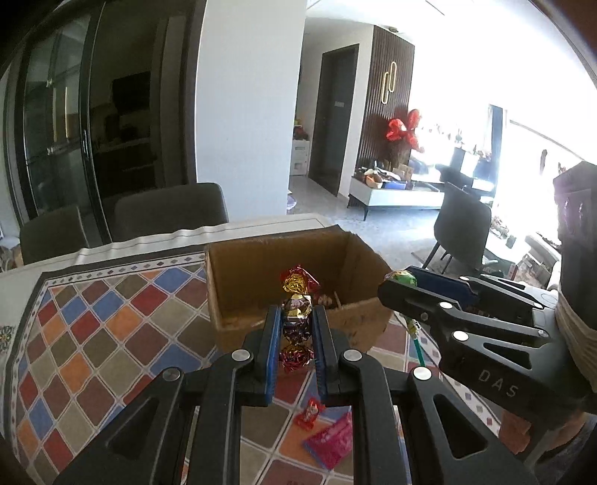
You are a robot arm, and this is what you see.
Query: Given the open cardboard box at (x=367, y=257) and the pink packet at (x=330, y=438), return the one closer to the camera.
Result: the pink packet
Query: distance from camera to the small red candy at (x=309, y=412) in centimeters?
Result: 24.9 centimetres
Query: Let me know the depth of the spot at (x=239, y=86). Give it in centimeters.
Result: 99.3 centimetres
